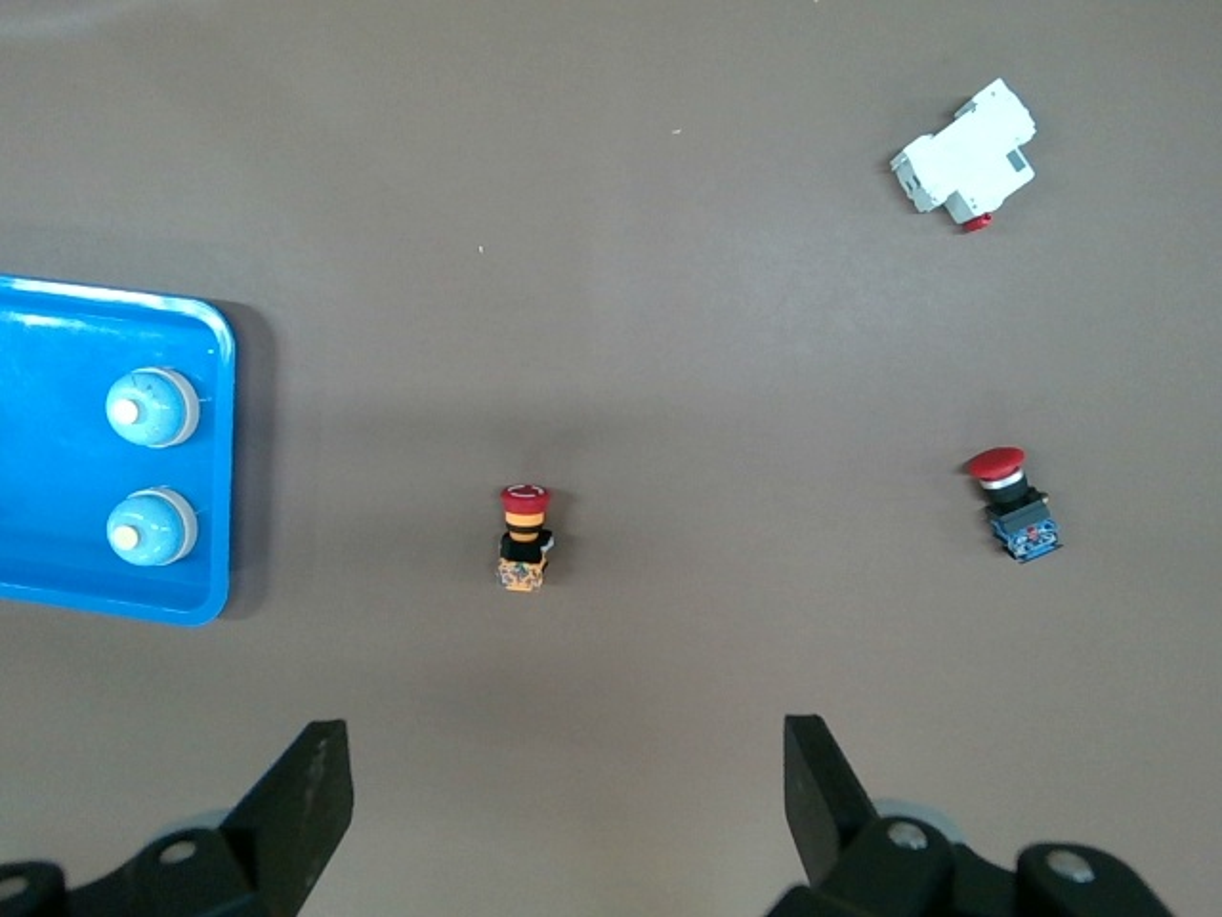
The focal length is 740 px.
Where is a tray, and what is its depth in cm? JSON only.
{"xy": [69, 339], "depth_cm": 59.8}
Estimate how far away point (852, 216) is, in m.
0.53
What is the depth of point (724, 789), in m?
0.61
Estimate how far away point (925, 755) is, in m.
0.59
